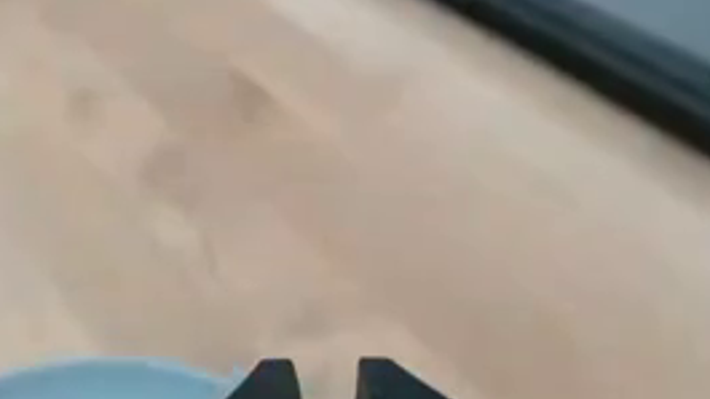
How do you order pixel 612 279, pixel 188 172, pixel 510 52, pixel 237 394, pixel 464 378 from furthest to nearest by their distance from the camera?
1. pixel 510 52
2. pixel 188 172
3. pixel 612 279
4. pixel 464 378
5. pixel 237 394

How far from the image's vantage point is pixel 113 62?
44.2cm

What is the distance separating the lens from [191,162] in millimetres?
385

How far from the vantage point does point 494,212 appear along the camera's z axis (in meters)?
0.36

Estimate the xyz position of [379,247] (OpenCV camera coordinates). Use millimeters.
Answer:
(8, 19, 348)

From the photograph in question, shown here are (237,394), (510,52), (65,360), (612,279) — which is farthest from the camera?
(510,52)

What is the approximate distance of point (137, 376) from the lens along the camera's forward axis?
0.913 feet

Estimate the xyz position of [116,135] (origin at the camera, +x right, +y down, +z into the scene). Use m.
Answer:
(-0.113, -0.030, 0.400)

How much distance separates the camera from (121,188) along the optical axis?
0.37 m

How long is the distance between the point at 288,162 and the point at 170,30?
0.13m

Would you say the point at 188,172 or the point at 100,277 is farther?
the point at 188,172

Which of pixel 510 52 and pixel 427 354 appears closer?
pixel 427 354

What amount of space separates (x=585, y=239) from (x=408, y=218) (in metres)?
0.07

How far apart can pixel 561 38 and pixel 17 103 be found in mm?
265

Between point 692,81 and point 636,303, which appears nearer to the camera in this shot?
point 636,303

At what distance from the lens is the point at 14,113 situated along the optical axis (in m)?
0.41

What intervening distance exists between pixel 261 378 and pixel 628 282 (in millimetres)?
262

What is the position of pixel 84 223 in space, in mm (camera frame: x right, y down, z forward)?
(-115, 10, 357)

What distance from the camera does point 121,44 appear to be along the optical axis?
0.45 metres

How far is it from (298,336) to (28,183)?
0.15m

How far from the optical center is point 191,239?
351 mm

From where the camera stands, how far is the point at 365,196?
368mm

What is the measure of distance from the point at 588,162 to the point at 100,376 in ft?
0.73
